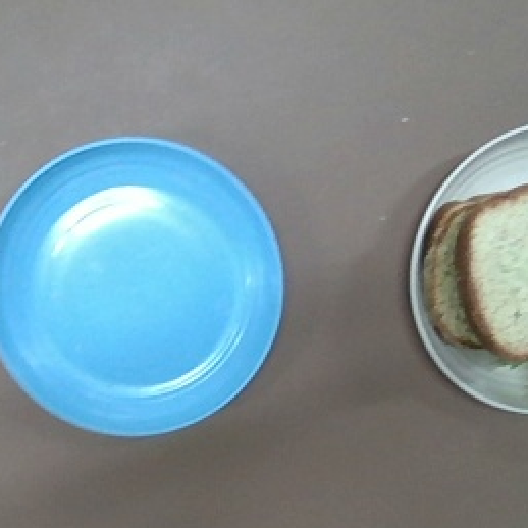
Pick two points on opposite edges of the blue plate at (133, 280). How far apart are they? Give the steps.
Actual size ≈ 19.8 cm
Edge pixels: (133, 139), (133, 435)
Size in pixels = 435 - 139 = 296 px
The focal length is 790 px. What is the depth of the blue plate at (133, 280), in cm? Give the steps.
Depth = focal length * actual size / size in pixels = 790 * 19.8 / 296 = 52.8 cm
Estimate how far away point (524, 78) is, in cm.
52.9
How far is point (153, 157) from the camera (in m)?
0.515
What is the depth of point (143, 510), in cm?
57.7
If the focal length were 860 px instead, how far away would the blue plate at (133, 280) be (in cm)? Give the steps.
Depth = focal length * actual size / size in pixels = 860 * 19.8 / 296 = 57.5 cm
